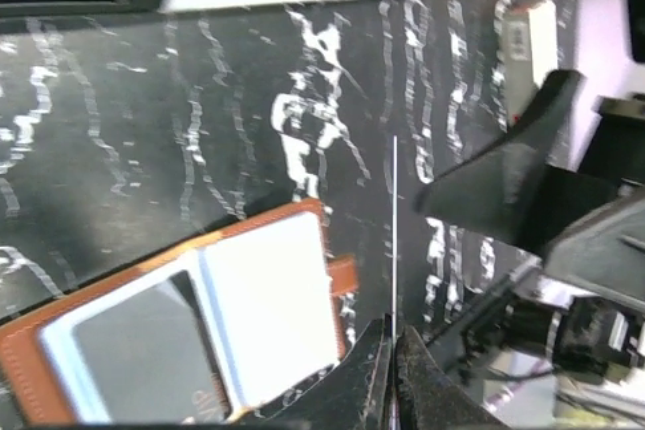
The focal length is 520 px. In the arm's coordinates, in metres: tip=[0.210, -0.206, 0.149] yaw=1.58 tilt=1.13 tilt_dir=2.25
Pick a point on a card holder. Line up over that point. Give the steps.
Card holder: at (44, 400)
Spot straight below the gripper: (123, 260)
Gap right in the image ≈ -0.041 m
Gap up in the image ≈ -0.044 m
Image right, in the arm's axes = (cos(yaw), sin(yaw)) = (cos(1.58), sin(1.58)) = (-0.009, 1.000)
Image up, in the arm's axes = (-sin(yaw), cos(yaw)) = (-1.000, -0.009)
Move = gap right × image right + gap up × image up = -0.041 × (-0.009, 1.000) + (-0.044) × (-1.000, -0.009) = (0.044, -0.041) m
New position = tip + move = (0.210, -0.206) + (0.044, -0.041) = (0.254, -0.247) m
Distance to move = √(0.044² + (-0.041)²) = 0.060 m
Lined up to begin with (within 0.02 m)? 0.060 ≥ 0.02, so no
